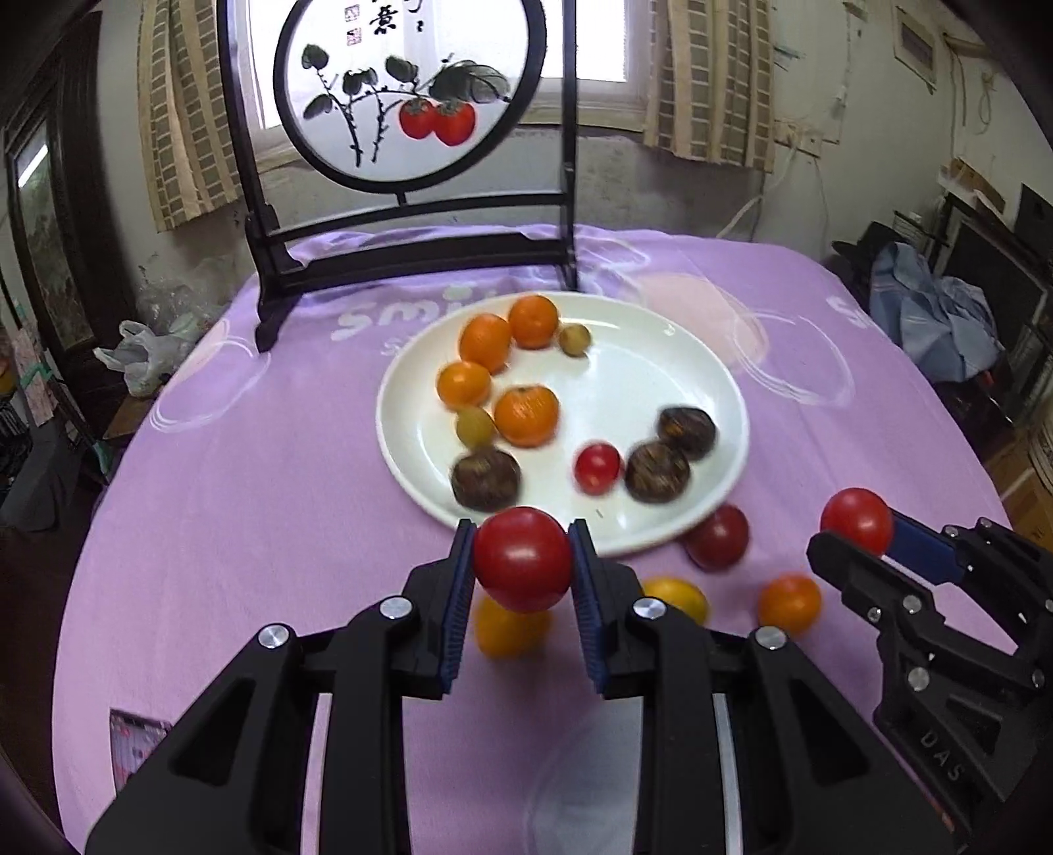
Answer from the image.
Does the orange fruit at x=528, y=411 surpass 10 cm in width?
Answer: No
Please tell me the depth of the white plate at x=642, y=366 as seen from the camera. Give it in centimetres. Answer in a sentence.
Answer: The white plate at x=642, y=366 sits 32.3 cm from the camera.
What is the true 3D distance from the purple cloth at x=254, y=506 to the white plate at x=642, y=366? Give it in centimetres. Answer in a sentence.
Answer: The white plate at x=642, y=366 lies at a distance from the purple cloth at x=254, y=506 of about 31.9 cm.
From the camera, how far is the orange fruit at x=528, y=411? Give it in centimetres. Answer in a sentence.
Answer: The orange fruit at x=528, y=411 sits 25.2 cm from the camera.
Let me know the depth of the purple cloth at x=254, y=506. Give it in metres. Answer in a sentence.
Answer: Measured from the camera, the purple cloth at x=254, y=506 is 0.239 m away.
